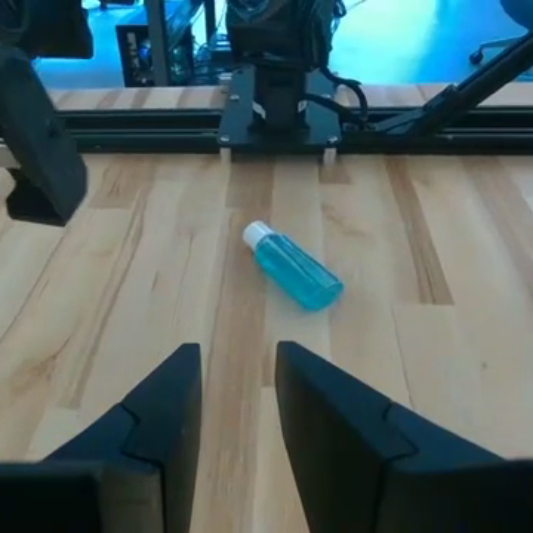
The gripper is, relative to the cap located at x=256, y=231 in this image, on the left.
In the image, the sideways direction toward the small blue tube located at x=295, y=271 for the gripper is right.
